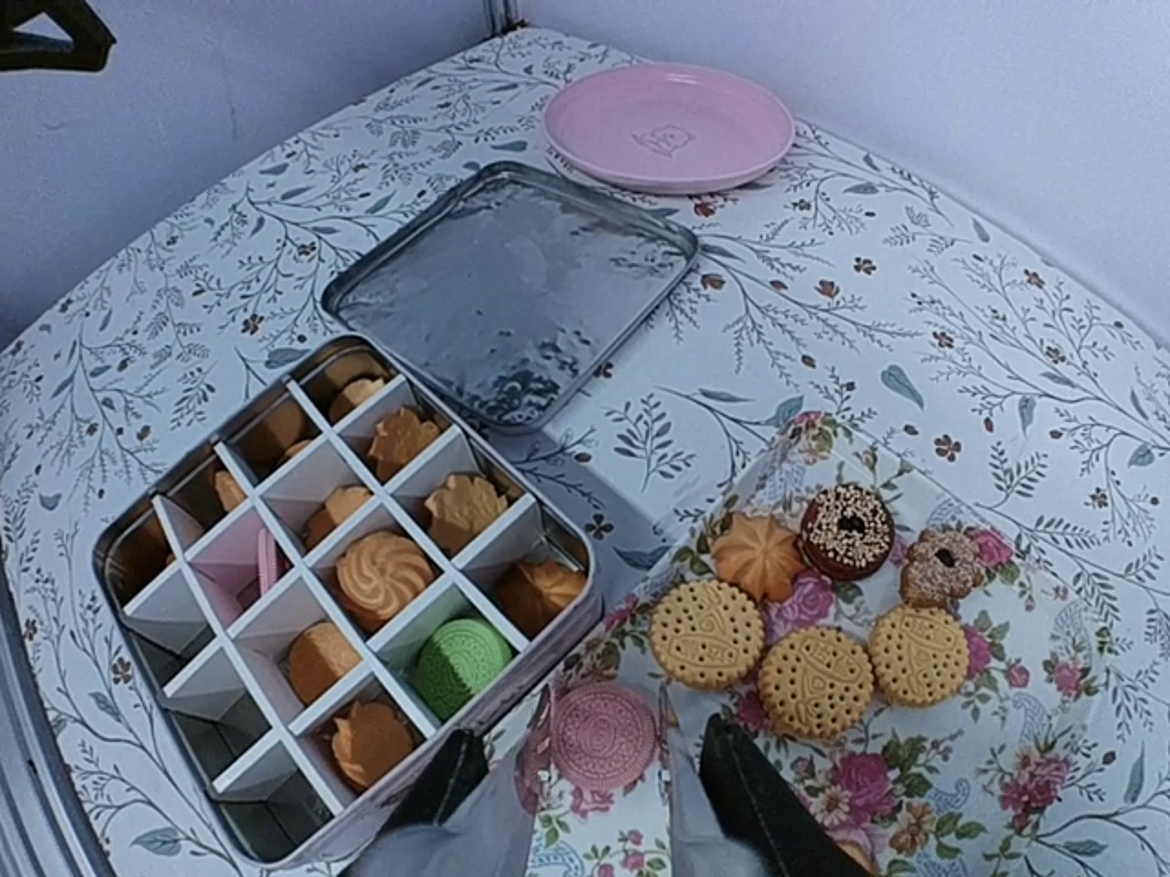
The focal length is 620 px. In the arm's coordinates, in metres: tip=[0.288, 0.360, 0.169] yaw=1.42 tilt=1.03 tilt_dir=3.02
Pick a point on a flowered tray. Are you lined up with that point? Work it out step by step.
Flowered tray: at (944, 790)
Spot straight below the gripper: (615, 782)
Gap right in the image ≈ 0.140 m
Gap up in the image ≈ -0.021 m
Image right, in the arm's axes = (cos(yaw), sin(yaw)) = (cos(1.42), sin(1.42)) = (0.150, 0.989)
Image up, in the arm's axes = (-sin(yaw), cos(yaw)) = (-0.989, 0.150)
Move = gap right * image right + gap up * image up = 0.140 * (0.150, 0.989) + (-0.021) * (-0.989, 0.150) = (0.042, 0.135) m
Goal = tip + move = (0.288, 0.360) + (0.042, 0.135) = (0.330, 0.495) m
Length of the move = sqrt(0.042^2 + 0.135^2) = 0.141 m
Lined up (within 0.02 m)? 0.141 >= 0.02, so no
